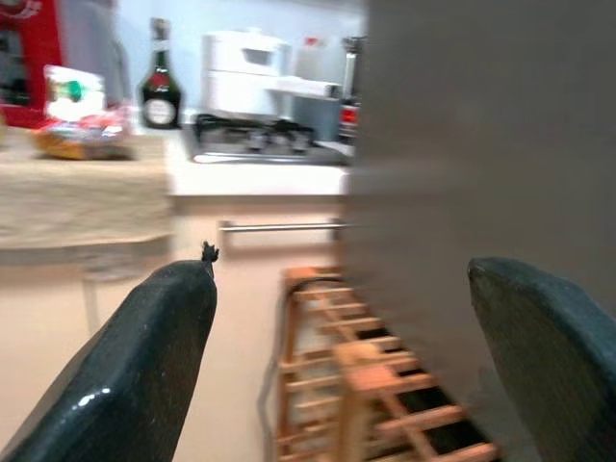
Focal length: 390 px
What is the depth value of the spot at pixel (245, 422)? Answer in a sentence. The estimated depth of the spot at pixel (245, 422) from the camera is 75.5 cm.
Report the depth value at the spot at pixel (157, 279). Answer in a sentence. The spot at pixel (157, 279) appears at a camera distance of 8.0 cm.
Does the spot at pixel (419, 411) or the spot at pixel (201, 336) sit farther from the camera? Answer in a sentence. Looking at the spot at pixel (419, 411) and the spot at pixel (201, 336), the one further back is the spot at pixel (419, 411).
